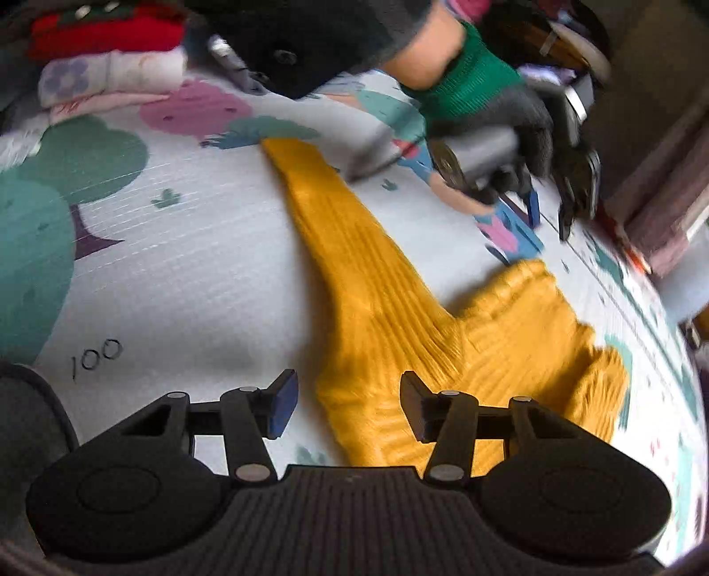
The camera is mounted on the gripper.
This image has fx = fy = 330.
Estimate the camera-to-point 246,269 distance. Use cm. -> Roughly 19.8 centimetres from the viewpoint.
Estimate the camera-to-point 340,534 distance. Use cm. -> Roughly 4.2 centimetres from the viewpoint.
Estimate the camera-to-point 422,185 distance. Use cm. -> Roughly 40.1 centimetres from the viewpoint.
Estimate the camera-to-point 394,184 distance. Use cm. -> Roughly 37.4 centimetres from the viewpoint.
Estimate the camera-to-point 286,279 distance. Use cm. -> Roughly 20.8 centimetres from the viewpoint.
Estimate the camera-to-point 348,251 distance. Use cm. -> Roughly 22.4 centimetres from the viewpoint.
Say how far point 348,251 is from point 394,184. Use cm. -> I'd say 18.9 centimetres.
